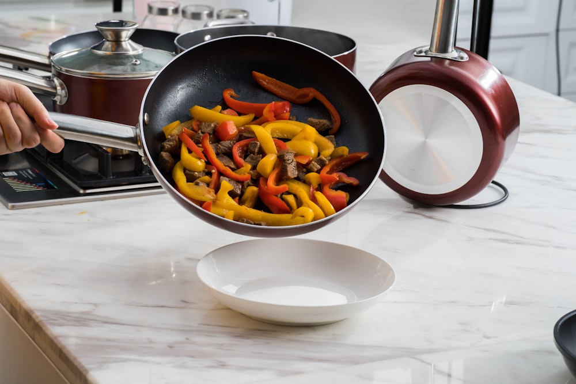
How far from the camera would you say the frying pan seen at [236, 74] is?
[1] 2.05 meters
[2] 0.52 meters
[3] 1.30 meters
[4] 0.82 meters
[3] 1.30 meters
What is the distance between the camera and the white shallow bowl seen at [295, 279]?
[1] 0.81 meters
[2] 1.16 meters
[2] 1.16 meters
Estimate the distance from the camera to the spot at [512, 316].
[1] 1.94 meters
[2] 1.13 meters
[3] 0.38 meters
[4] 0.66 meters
[2] 1.13 meters
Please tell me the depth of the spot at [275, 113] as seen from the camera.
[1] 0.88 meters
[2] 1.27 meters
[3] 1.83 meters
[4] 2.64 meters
[2] 1.27 meters
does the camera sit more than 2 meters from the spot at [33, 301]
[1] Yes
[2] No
[2] No
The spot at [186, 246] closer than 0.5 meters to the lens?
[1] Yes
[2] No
[2] No
